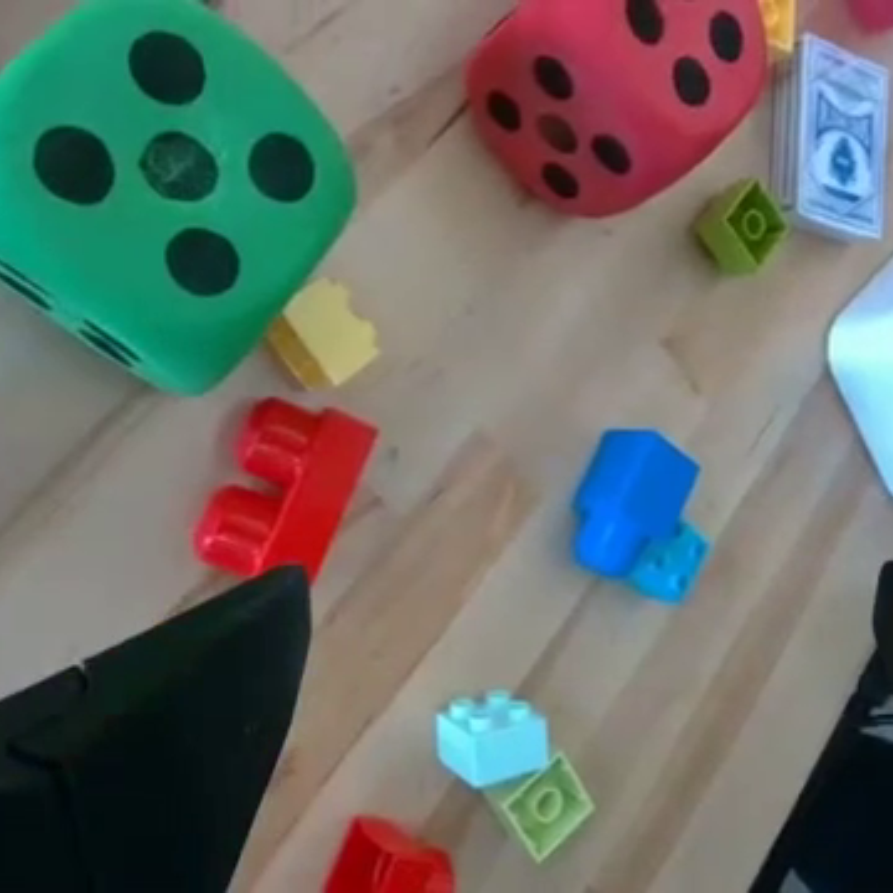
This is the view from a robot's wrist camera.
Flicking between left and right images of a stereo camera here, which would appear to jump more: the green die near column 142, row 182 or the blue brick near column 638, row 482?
the green die
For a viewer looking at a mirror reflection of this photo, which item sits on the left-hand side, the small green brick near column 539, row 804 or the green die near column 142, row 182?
the small green brick
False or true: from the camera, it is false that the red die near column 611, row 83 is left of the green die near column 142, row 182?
true
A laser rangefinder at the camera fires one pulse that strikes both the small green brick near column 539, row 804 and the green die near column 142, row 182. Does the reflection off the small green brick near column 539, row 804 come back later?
yes
